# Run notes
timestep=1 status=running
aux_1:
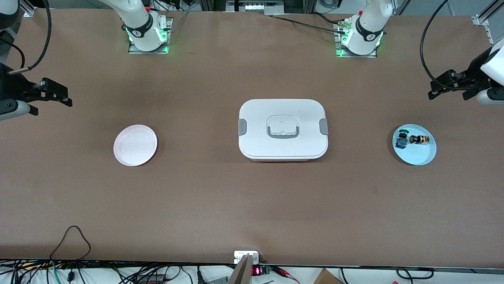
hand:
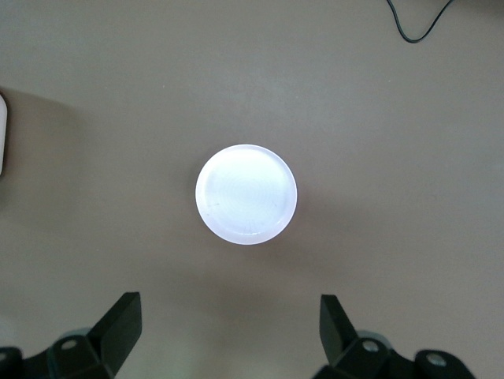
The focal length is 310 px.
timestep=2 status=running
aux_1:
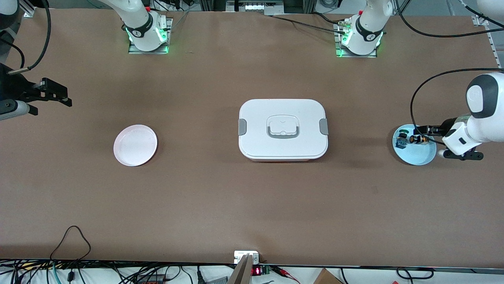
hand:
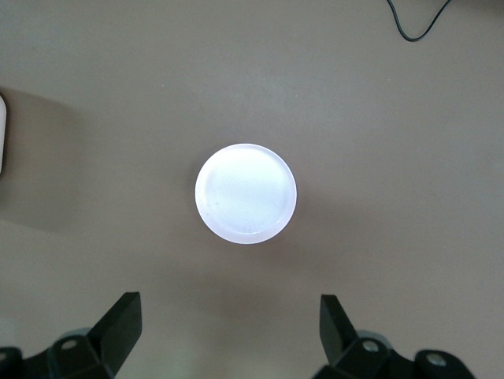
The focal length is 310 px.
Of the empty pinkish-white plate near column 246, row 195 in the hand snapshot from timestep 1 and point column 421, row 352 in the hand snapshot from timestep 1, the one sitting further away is the empty pinkish-white plate near column 246, row 195 in the hand snapshot from timestep 1.
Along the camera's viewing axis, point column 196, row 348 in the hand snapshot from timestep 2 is 0.631 m out.
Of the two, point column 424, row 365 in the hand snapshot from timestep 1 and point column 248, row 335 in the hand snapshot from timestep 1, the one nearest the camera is point column 424, row 365 in the hand snapshot from timestep 1.
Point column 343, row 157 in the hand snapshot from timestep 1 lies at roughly 0.549 m from the camera.
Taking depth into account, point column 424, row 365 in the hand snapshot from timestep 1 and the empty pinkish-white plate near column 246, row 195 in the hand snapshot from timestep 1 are 0.478 m apart.
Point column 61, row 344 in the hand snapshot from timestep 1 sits 0.107 m from the camera.
